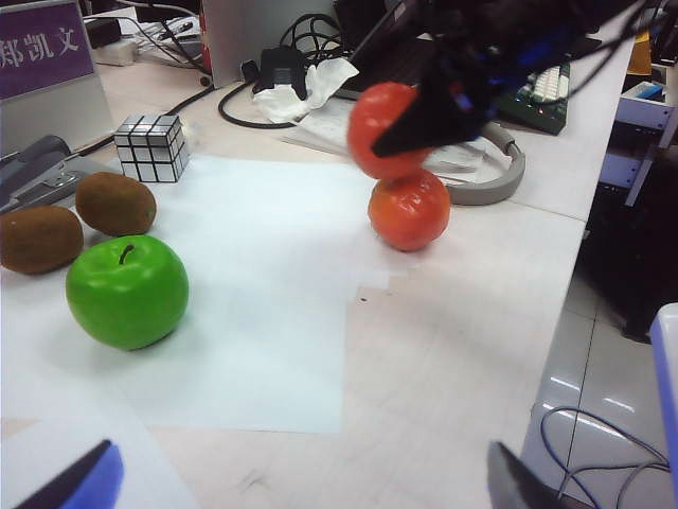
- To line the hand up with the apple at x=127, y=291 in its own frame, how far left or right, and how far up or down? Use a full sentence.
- The gripper should go 140 mm to the left and 98 mm down.
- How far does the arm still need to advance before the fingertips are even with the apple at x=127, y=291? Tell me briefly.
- 204 mm or so.
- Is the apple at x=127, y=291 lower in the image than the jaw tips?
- No.
